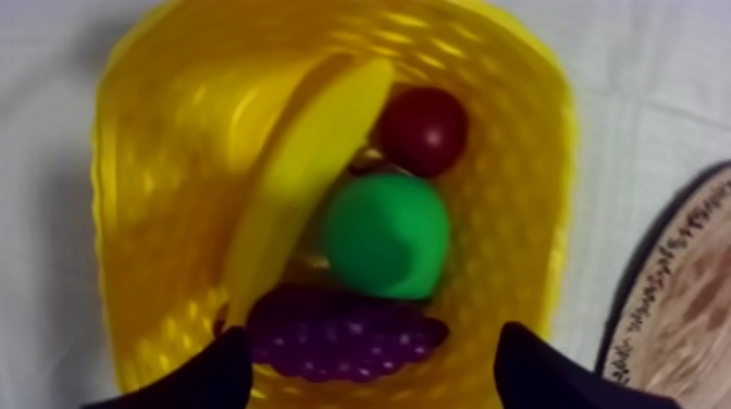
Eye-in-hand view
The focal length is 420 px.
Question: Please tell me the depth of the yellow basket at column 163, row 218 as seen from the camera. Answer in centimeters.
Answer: 17.8

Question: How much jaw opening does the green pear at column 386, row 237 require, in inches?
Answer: 2.7

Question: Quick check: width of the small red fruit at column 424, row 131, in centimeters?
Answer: 4.7

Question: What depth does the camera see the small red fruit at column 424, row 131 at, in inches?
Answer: 8.4

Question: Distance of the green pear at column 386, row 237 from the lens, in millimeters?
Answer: 209

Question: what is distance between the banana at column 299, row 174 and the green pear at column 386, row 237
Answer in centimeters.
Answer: 5.6

